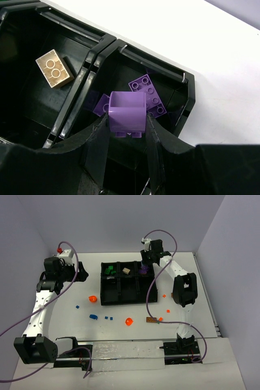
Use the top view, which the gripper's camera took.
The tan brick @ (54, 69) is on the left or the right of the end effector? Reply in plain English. Relative to my fingers, the tan brick @ (54, 69) is on my left.
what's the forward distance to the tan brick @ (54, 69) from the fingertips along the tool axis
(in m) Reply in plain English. In the gripper's forward direction, the gap from the tips to the tan brick @ (54, 69) measures 0.094 m.
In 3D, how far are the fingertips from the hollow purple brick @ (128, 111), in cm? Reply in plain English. Measured at the fingertips, my distance to the hollow purple brick @ (128, 111) is 1.5 cm.
